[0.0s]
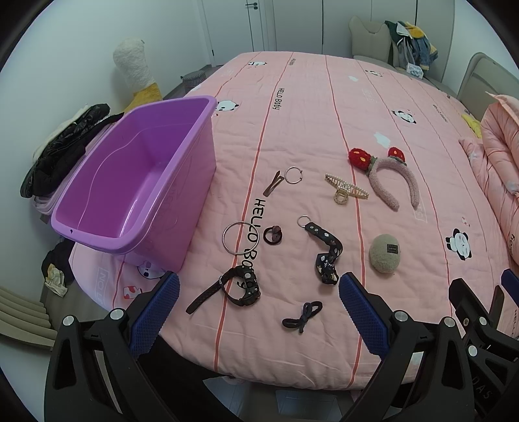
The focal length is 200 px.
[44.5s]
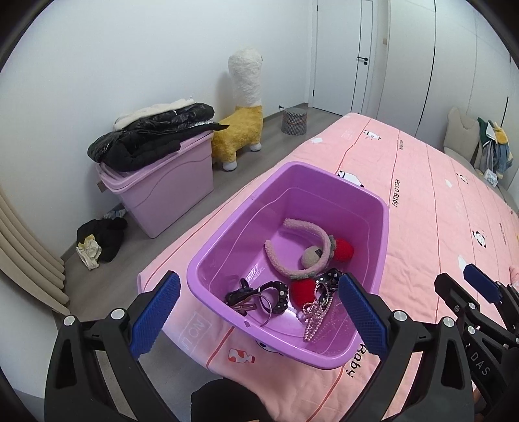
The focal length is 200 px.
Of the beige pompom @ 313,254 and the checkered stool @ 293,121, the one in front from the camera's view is the beige pompom.
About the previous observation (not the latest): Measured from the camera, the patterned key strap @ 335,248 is 0.352 m away.
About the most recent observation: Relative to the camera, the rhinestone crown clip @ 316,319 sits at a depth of 0.361 m.
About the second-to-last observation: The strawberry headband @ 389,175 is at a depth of 0.445 m.
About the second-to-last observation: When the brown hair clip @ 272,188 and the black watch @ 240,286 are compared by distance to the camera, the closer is the black watch.
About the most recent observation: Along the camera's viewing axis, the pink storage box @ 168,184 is 1.004 m out.
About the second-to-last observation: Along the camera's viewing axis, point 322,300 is 0.312 m out.
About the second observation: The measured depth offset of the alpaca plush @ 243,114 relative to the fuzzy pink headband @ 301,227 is 1.020 m.
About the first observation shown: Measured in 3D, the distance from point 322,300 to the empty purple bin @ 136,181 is 0.515 m.
